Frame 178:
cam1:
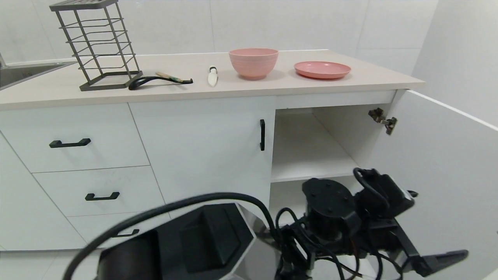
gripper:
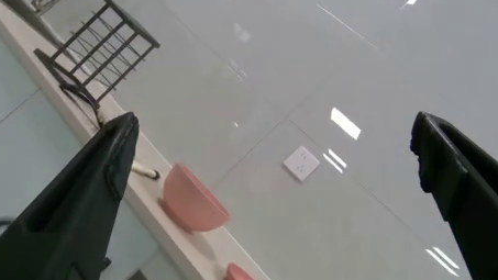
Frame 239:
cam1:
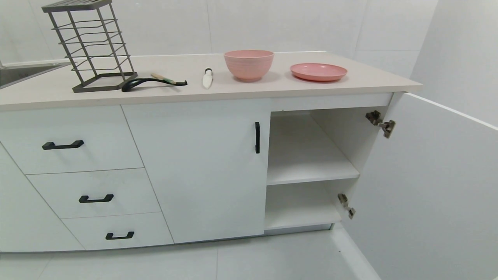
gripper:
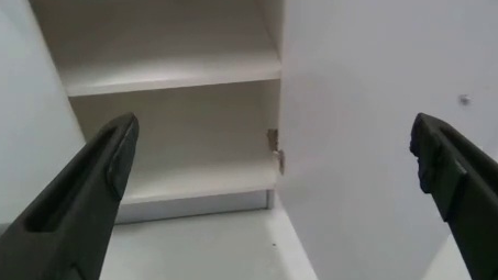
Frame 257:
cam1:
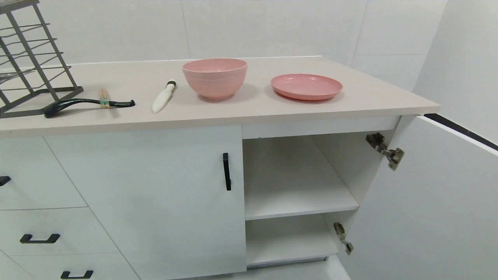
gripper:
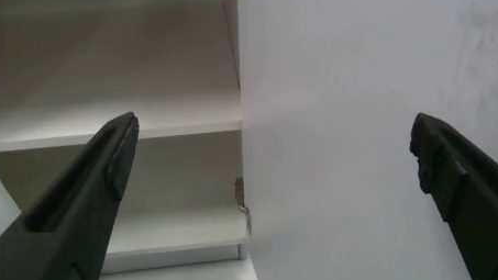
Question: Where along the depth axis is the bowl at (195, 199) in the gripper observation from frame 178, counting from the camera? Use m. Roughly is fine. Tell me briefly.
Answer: Around 0.60 m.

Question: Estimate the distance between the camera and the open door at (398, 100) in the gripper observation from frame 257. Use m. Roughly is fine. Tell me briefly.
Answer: 0.16 m, roughly.

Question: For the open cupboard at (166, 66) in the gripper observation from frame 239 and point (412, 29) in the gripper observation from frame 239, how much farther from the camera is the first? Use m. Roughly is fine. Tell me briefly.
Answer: Looks like 0.34 m.

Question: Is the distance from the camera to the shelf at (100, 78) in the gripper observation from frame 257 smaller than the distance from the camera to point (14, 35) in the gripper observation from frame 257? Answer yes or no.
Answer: Yes.

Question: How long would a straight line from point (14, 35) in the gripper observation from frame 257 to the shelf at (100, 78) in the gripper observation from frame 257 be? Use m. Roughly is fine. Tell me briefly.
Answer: I get 0.26 m.

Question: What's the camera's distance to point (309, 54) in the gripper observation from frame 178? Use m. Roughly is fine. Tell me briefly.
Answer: About 1.26 m.

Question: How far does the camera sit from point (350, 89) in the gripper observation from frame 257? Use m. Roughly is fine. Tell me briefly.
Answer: Maybe 0.20 m.

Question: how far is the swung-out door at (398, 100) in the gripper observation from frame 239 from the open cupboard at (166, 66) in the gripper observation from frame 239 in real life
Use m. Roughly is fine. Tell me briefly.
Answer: Just about 0.42 m.

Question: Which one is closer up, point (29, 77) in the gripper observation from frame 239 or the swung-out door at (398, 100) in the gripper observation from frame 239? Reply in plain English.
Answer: The swung-out door at (398, 100) in the gripper observation from frame 239, I think.

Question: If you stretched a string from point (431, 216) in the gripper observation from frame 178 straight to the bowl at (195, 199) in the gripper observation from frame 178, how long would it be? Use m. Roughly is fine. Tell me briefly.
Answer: Best guess: 0.75 m.

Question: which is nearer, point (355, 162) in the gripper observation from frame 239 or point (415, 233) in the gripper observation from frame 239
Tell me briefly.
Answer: Point (415, 233) in the gripper observation from frame 239, it seems.

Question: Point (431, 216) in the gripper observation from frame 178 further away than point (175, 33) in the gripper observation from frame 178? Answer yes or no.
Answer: No.

